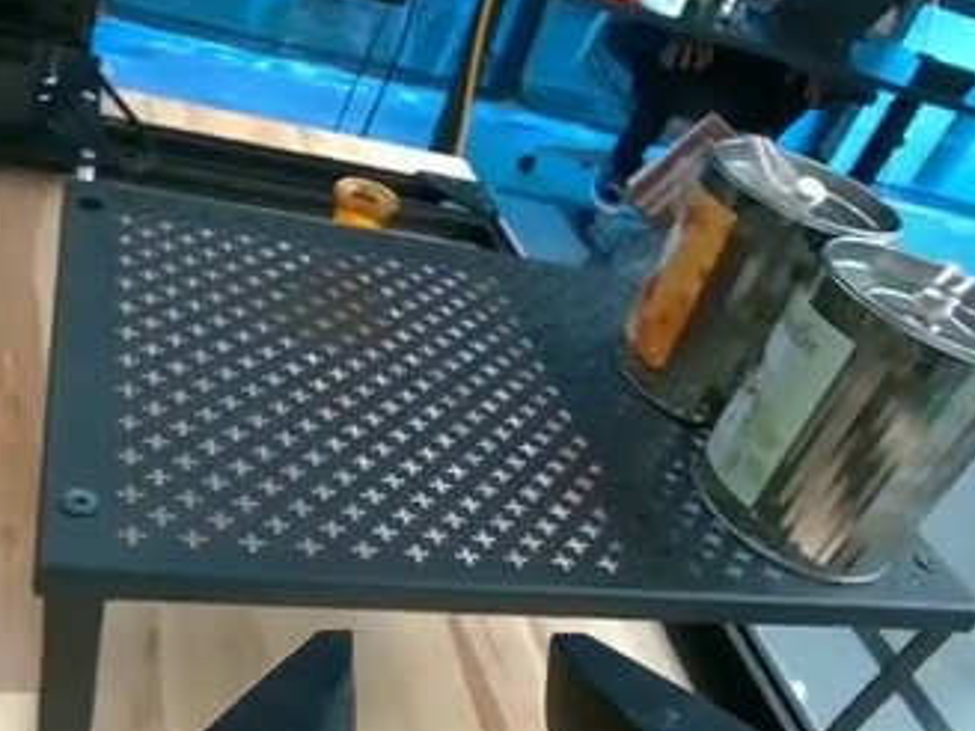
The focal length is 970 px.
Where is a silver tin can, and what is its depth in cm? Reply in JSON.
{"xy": [902, 366], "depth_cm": 28.1}
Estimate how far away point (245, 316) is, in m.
0.350
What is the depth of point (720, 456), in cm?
33.8
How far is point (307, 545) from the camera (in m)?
0.269
